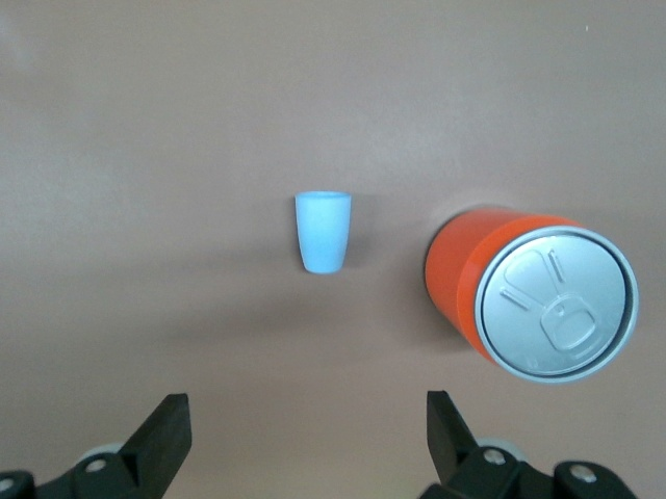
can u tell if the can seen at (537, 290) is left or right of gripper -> Right.
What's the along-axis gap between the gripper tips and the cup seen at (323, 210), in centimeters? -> ~37.3 cm.
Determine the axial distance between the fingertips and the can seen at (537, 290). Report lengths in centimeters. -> ~23.5 cm.
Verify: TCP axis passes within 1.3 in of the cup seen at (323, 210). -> Nope.
